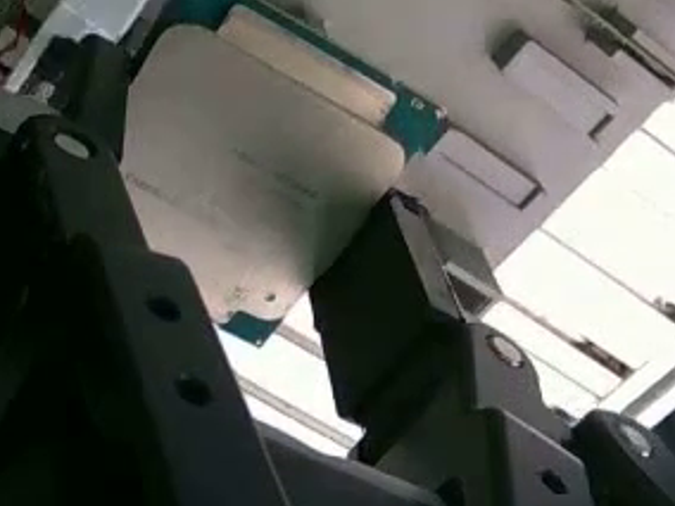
### distance from camera to the surface at (393, 255), in centimetres? A rough figure will do. Write numbers in words.
fourteen centimetres

### Work out whether the surface at (86, 131) or the surface at (226, 70) is the more distant one.
the surface at (226, 70)

### Which one's further back, the surface at (440, 416) or the surface at (524, 490)?
the surface at (440, 416)

### What's the extra depth of the surface at (554, 302) beyond the surface at (471, 452), in centimetres? A rough figure will do. Write numbers in words.
thirty-nine centimetres

